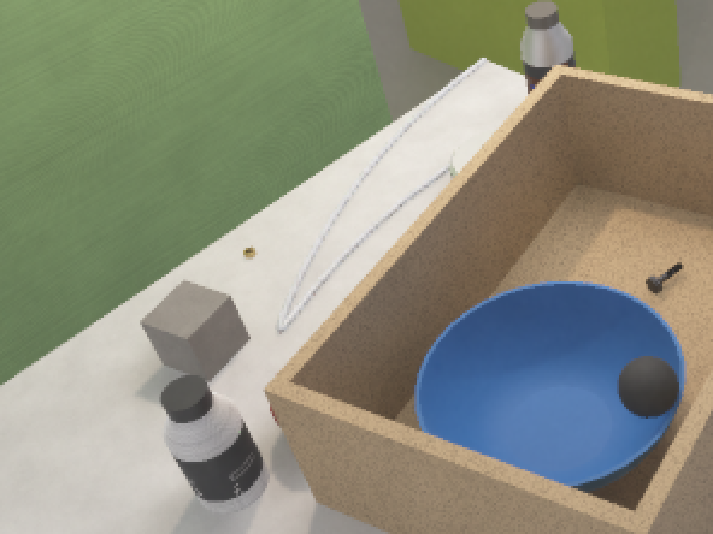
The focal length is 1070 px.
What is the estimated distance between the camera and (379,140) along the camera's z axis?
107.0 centimetres

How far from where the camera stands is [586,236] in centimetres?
89.0

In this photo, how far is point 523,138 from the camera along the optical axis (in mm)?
846

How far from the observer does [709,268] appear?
0.826 metres

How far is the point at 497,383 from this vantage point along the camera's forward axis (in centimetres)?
78.1

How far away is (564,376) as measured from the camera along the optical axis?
778 millimetres

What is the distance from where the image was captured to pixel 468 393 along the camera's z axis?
2.528 ft

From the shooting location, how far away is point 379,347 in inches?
29.88

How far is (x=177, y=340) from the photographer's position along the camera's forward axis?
86.2cm
